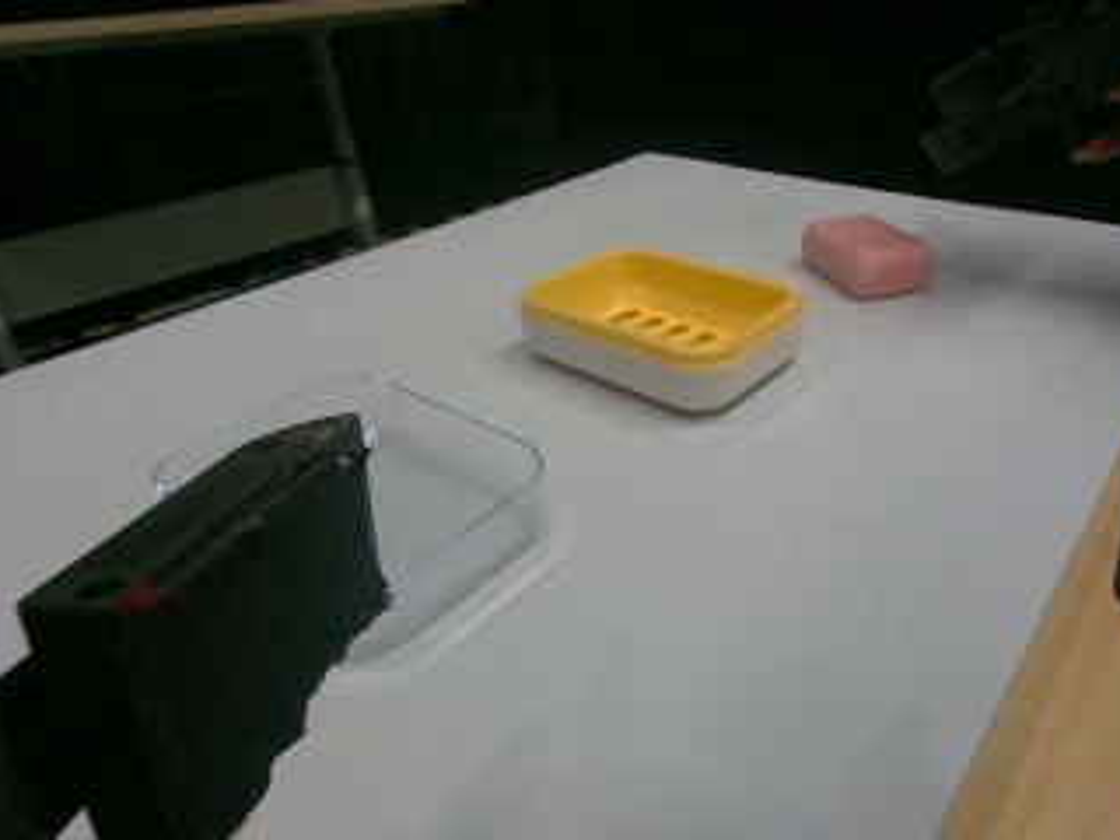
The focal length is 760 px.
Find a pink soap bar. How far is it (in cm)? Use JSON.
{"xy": [869, 253], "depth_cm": 44.8}
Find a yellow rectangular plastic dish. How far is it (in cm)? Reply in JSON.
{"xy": [698, 351], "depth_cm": 33.5}
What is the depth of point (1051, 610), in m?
0.252
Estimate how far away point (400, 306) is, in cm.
47.9
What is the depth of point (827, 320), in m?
0.439
